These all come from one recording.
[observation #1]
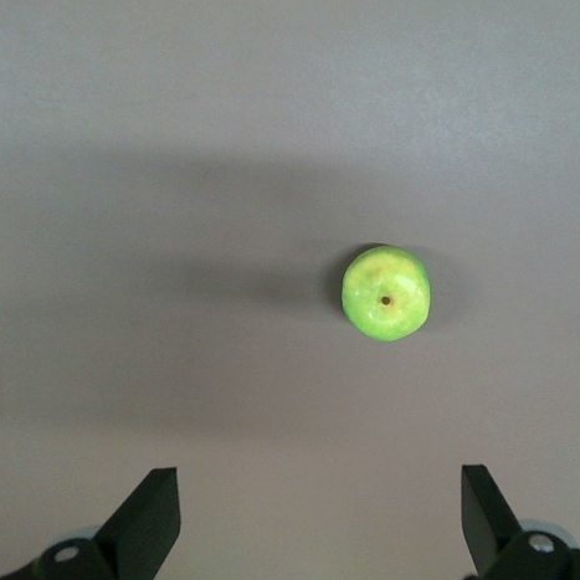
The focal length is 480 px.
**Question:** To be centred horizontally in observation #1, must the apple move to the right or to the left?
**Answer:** left

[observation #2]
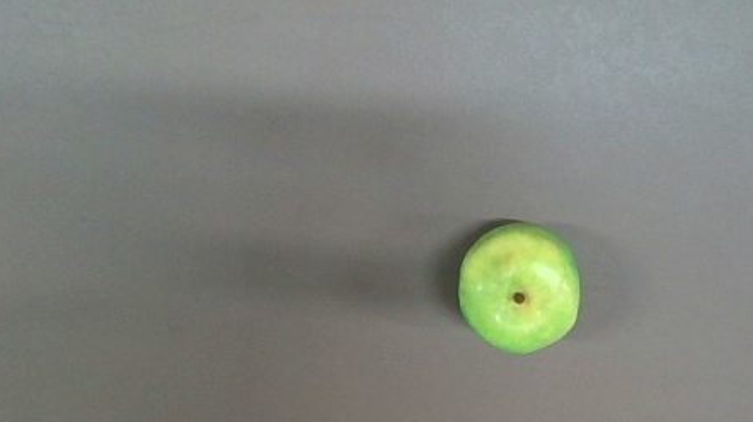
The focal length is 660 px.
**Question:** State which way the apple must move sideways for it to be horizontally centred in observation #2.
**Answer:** left

